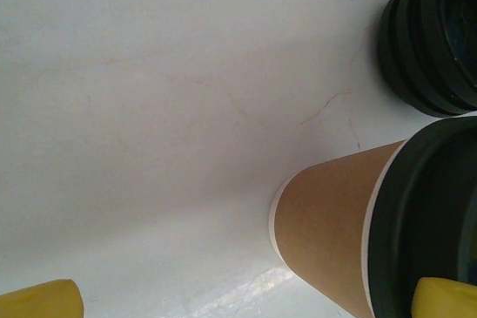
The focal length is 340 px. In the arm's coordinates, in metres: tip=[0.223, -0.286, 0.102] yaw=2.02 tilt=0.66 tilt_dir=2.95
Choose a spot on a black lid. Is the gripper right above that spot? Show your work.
Black lid: at (438, 182)
Where the gripper would land: (176, 250)
Error right in the image ~ 0.052 m
Error up in the image ~ 0.030 m
Image right, in the arm's axes = (cos(yaw), sin(yaw)) = (cos(2.02), sin(2.02)) = (-0.434, 0.901)
Image up, in the arm's axes = (-sin(yaw), cos(yaw)) = (-0.901, -0.434)
Move = error right * image right + error up * image up = 0.052 * (-0.434, 0.901) + 0.030 * (-0.901, -0.434) = (-0.050, 0.034) m
New position = tip + move = (0.223, -0.286) + (-0.050, 0.034) = (0.173, -0.252) m
Distance to move = sqrt((-0.050)**2 + 0.034**2) = 0.060 m
Lined up (within 0.02 m)? 0.060 >= 0.02, so no
